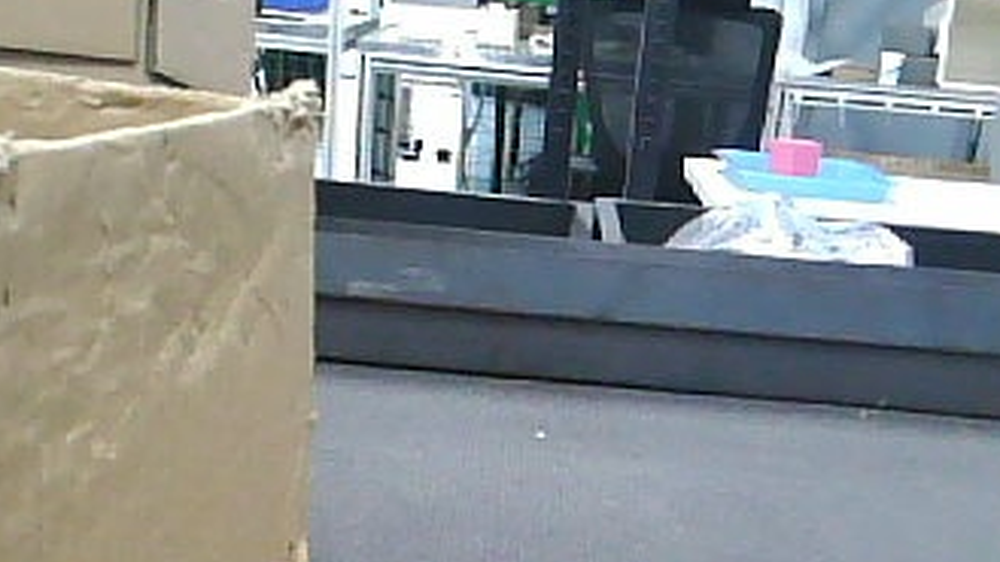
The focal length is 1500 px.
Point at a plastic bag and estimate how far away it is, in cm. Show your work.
Location: (718, 223)
Endpoints: (693, 219), (896, 237)
Apparent span = √((896 - 693)² + (237 - 219)²) = 204 px
Physical span ≈ 23.1 cm
Depth = focal length × physical span / apparent span = 1500 × 23.1 / 204 = 169.9 cm
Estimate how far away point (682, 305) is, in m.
0.888
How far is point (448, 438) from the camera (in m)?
0.782
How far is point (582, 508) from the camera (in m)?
0.699
